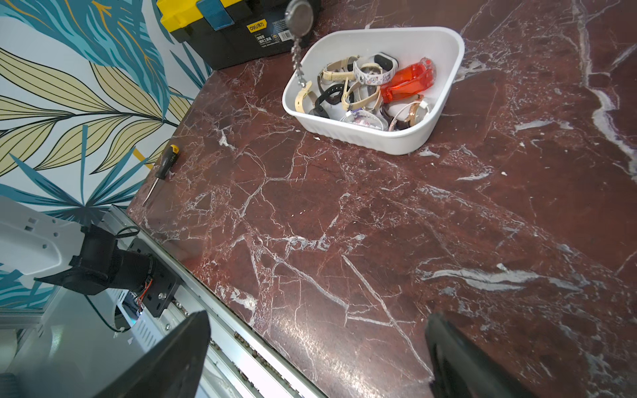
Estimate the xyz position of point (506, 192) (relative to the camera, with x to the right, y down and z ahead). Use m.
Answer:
(0.219, -0.003, 0.252)

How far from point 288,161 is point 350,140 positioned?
123 millimetres

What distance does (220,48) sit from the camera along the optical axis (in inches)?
22.75

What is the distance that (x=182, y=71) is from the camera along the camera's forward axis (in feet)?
2.26

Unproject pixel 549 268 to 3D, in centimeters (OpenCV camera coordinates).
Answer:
(22.8, 6.6, 21.5)

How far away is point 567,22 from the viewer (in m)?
0.29

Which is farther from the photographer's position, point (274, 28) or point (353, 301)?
point (274, 28)

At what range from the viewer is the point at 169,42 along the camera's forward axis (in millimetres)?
641

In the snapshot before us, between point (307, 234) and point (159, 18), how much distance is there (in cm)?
70.4

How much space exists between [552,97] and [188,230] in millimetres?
597

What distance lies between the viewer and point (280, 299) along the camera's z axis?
1.044 ft

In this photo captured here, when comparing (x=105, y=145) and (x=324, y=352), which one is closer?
(x=324, y=352)

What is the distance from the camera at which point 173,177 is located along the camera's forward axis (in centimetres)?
55.4

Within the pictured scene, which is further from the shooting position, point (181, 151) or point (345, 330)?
point (181, 151)

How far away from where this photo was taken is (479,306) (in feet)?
0.74

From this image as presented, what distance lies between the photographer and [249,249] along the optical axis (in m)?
0.37

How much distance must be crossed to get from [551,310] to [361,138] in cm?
25.5
